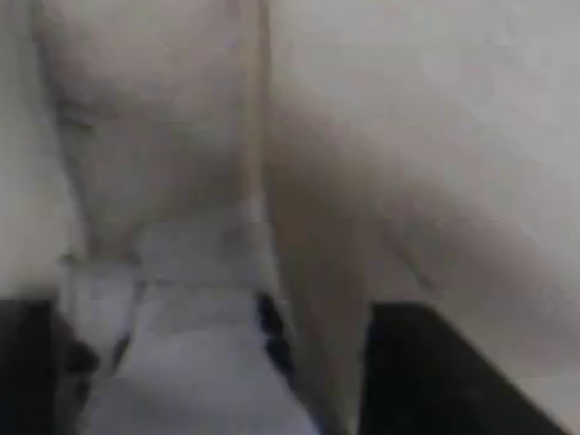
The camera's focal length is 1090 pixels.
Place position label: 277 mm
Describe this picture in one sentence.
A blurry close-up shows pale beige and greyish surfaces, with a thin strip running down the middle and dark shapes at the lower edges.
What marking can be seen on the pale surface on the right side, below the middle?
A small, dark, blurry smudge
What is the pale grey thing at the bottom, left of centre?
It is a pale grey, flat-looking piece of material, but the picture is too blurry to say exactly what it is.
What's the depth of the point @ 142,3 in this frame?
10.3 centimetres
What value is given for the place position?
277 mm
